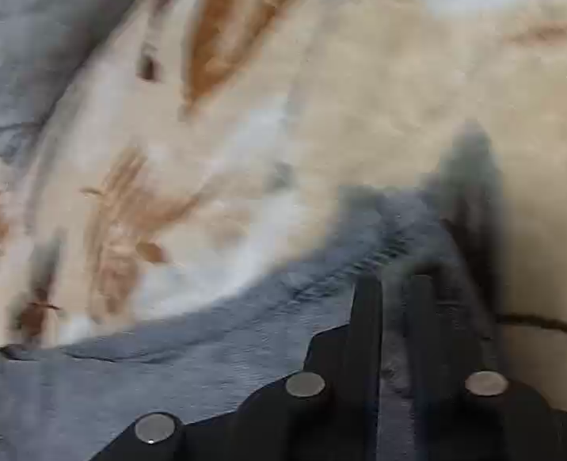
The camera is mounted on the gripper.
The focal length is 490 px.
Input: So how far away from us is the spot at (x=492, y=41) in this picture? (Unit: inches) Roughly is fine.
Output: From where the picture was taken, the spot at (x=492, y=41) is about 6 inches away.
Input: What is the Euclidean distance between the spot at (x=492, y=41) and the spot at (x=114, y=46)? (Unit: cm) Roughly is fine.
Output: Taking depth into account, the spot at (x=492, y=41) and the spot at (x=114, y=46) are 37 centimeters apart.
